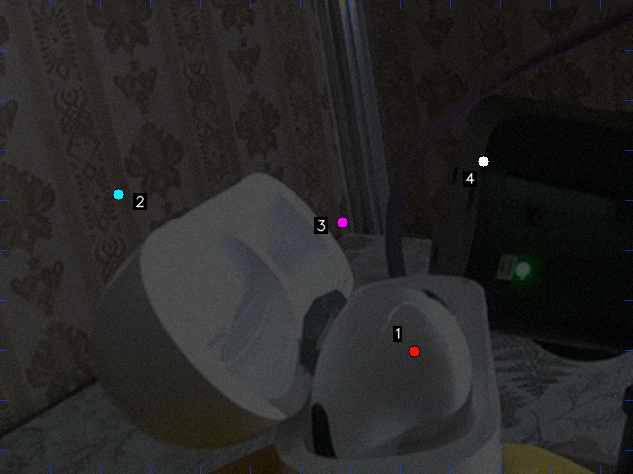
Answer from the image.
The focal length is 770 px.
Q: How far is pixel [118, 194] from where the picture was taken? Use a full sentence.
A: The depth of pixel [118, 194] is 70.1 cm.
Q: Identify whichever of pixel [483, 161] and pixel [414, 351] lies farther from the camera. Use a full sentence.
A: Depth comparison of pixel [483, 161] and pixel [414, 351]: the farther is pixel [483, 161].
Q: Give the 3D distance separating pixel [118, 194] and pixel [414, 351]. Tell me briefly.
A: Straight-line distance, pixel [118, 194] to pixel [414, 351]: 65.9 cm.
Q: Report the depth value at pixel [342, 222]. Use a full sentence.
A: From the viewpoint of this photo, pixel [342, 222] is 95.3 cm away.
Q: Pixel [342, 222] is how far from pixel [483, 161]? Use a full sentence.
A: Pixel [483, 161] and pixel [342, 222] are 74.9 cm apart.
